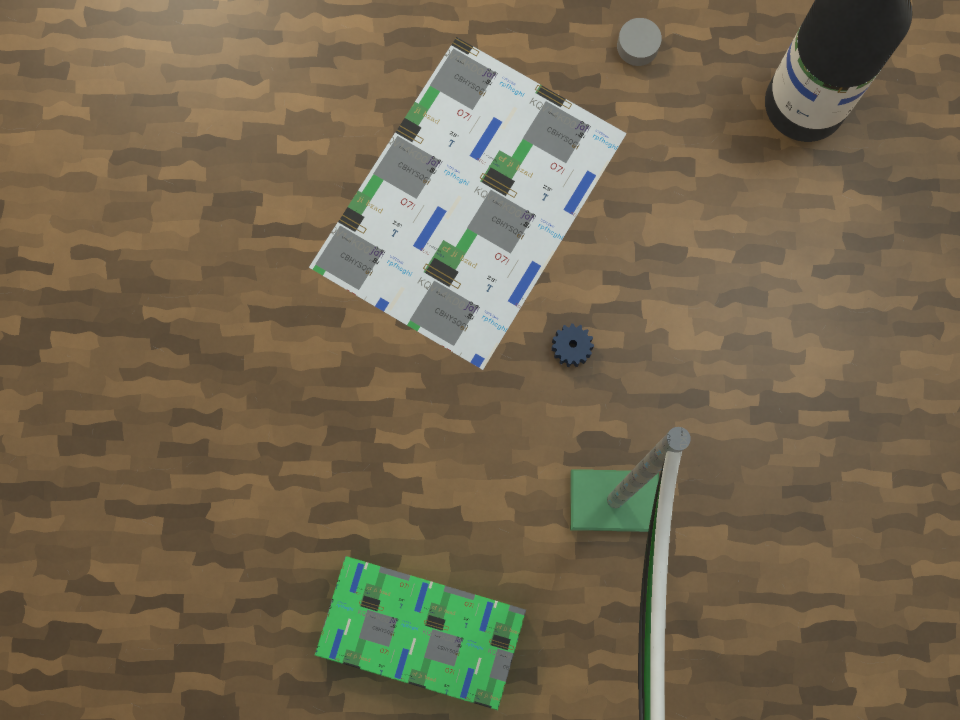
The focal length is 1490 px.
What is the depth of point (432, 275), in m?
1.55
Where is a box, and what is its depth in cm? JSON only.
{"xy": [421, 632], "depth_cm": 143.8}
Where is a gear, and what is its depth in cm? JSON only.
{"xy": [576, 339], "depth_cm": 151.8}
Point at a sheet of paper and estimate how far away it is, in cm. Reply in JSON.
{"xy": [468, 202], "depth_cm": 156.2}
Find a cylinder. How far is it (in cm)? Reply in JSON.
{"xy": [639, 41], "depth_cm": 157.6}
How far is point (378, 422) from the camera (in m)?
1.52
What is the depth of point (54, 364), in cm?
152.3
